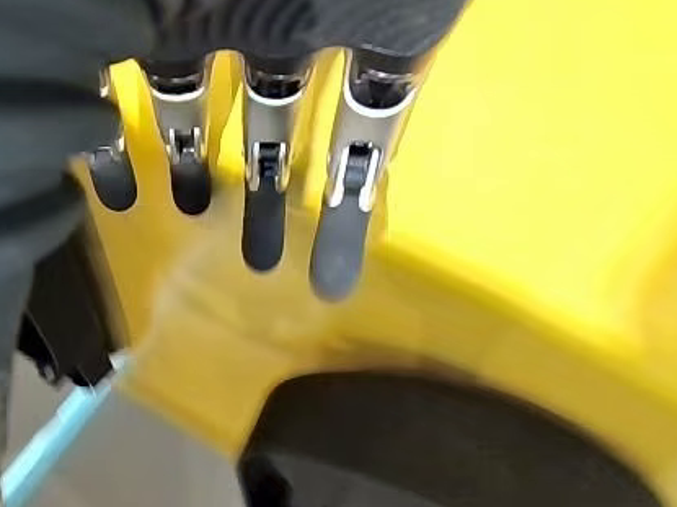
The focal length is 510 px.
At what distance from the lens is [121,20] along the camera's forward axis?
0.178 feet

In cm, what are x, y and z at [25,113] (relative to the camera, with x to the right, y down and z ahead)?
(-3.1, -1.4, 4.8)

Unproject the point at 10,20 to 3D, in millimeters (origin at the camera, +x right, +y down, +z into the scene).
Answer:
(-29, -21, 43)

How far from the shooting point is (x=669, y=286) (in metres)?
0.205

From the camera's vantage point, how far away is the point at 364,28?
86mm

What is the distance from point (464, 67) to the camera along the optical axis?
177mm

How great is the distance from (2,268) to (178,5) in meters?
0.039

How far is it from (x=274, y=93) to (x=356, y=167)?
27mm

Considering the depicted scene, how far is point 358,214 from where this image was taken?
0.144 meters

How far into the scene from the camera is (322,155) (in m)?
0.202

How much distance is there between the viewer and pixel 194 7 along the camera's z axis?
68mm

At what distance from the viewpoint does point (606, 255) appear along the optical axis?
20.0cm

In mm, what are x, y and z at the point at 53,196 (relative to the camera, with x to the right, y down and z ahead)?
(-34, -7, 57)

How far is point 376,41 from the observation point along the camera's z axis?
3.54 inches
